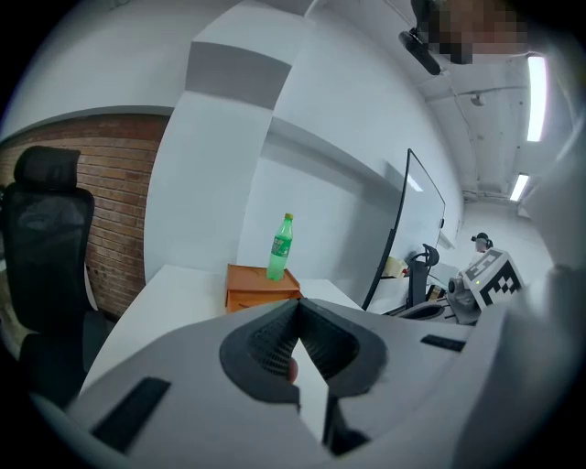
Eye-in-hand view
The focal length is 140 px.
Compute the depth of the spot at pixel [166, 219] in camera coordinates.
41.2 cm
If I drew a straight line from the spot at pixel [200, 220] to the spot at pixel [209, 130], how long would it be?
34.4 cm
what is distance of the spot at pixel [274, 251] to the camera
45.5 cm
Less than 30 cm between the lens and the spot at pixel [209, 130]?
no
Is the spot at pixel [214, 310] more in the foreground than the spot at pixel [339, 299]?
yes
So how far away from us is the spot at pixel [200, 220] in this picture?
46.2 cm
